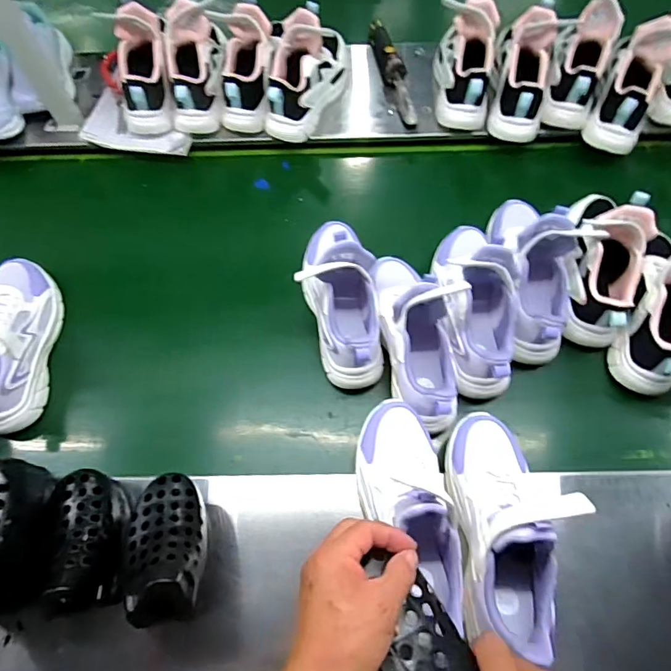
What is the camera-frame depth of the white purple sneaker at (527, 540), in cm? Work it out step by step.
Opposite edges: (470, 413), (548, 667)
Real size across the view ≈ 27.0 cm
Size in the image = sqrt((548 - 470)^2 + (667 - 413)^2) = 266 px
Focal length ≈ 470 px
Distance = focal length * real size / size in the image = 470 * 27.0 / 266 = 47.7 cm
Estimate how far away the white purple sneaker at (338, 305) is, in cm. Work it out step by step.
Opposite edges: (330, 221), (344, 389)
Real size across the view ≈ 23.0 cm
Size in the image = sqrt((344 - 330)^2 + (389 - 221)^2) = 169 px
Distance = focal length * real size / size in the image = 470 * 23.0 / 169 = 64.0 cm
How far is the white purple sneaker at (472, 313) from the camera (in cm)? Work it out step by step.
Opposite edges: (460, 226), (500, 395)
Real size across the view ≈ 23.2 cm
Size in the image = sqrt((500 - 460)^2 + (395 - 226)^2) = 174 px
Distance = focal length * real size / size in the image = 470 * 23.2 / 174 = 62.7 cm
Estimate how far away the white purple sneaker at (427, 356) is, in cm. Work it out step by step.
Opposite edges: (445, 285), (430, 435)
Real size across the view ≈ 19.6 cm
Size in the image = sqrt((445 - 430)^2 + (435 - 285)^2) = 151 px
Distance = focal length * real size / size in the image = 470 * 19.6 / 151 = 61.0 cm
